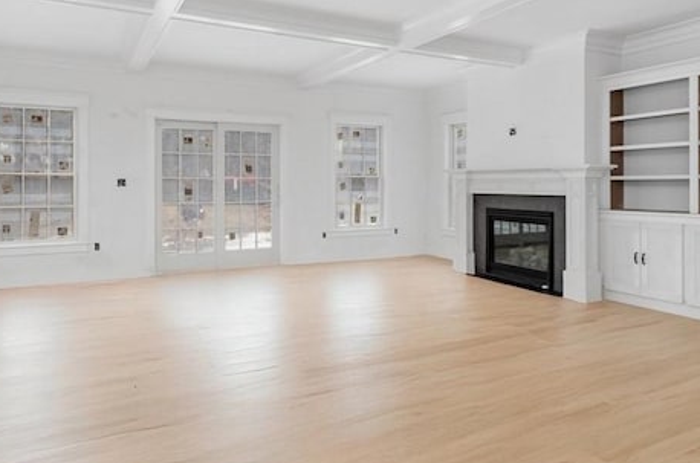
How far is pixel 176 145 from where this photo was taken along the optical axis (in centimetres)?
692

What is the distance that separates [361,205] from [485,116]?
2394 mm

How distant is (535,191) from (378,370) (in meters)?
3.54

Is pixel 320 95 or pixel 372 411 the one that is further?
pixel 320 95

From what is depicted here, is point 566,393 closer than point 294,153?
Yes

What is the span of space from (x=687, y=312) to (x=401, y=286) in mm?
2692

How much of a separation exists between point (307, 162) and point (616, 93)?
401 centimetres

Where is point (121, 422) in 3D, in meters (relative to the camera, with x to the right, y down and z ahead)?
(-1.13, 0.94, 2.64)

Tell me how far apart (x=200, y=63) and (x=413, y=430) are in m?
5.38

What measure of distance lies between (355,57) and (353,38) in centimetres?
101

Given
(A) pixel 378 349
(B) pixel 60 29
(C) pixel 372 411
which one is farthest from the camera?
(B) pixel 60 29

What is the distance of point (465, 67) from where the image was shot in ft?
22.8

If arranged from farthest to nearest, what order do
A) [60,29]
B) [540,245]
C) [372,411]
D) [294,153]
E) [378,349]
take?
[294,153] → [540,245] → [60,29] → [378,349] → [372,411]

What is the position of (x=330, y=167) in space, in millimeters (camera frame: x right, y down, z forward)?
(-292, -960, 7909)

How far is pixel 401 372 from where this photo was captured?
3.40 meters

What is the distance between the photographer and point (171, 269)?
6.97 meters

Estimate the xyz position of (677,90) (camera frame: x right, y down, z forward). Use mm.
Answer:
(3173, -1373, 5304)

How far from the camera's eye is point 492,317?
4843 mm

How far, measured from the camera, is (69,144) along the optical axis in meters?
6.25

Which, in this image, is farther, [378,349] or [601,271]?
[601,271]

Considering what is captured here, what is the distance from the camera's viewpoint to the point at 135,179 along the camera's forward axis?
21.6 ft

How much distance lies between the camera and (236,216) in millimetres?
7377

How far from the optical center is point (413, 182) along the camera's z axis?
8.64m
